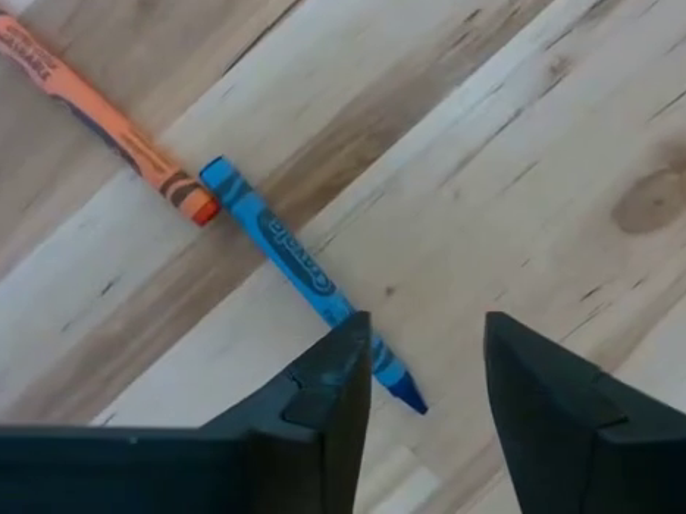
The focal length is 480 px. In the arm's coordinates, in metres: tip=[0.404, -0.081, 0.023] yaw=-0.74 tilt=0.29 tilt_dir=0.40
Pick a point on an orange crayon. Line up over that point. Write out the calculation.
Orange crayon: pixel (82, 100)
Spot straight below the gripper: (411, 310)
Error right in the image ≈ -0.085 m
Error up in the image ≈ 0.058 m
Image right, in the arm's axes = (cos(yaw), sin(yaw)) = (cos(-0.74), sin(-0.74)) = (0.738, -0.674)
Image up, in the arm's axes = (-sin(yaw), cos(yaw)) = (0.674, 0.738)
Move = error right · image right + error up · image up = -0.085 · (0.738, -0.674) + 0.058 · (0.674, 0.738) = (-0.024, 0.100) m
Goal = tip + move = (0.404, -0.081) + (-0.024, 0.100) = (0.380, 0.019) m
Distance to move = √((-0.024)² + 0.100²) = 0.103 m
Lined up before moving (within 0.02 m)? 0.103 ≥ 0.02, so no
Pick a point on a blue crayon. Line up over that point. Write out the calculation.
Blue crayon: pixel (301, 275)
Spot straight below the gripper: (411, 310)
Error right in the image ≈ -0.031 m
Error up in the image ≈ 0.013 m
Image right, in the arm's axes = (cos(yaw), sin(yaw)) = (cos(-0.74), sin(-0.74)) = (0.738, -0.674)
Image up, in the arm's axes = (-sin(yaw), cos(yaw)) = (0.674, 0.738)
Move = error right · image right + error up · image up = -0.031 · (0.738, -0.674) + 0.013 · (0.674, 0.738) = (-0.014, 0.030) m
Goal = tip + move = (0.404, -0.081) + (-0.014, 0.030) = (0.390, -0.051) m
Distance to move = √((-0.014)² + 0.030²) = 0.033 m
Lined up before moving (within 0.02 m)? 0.033 ≥ 0.02, so no
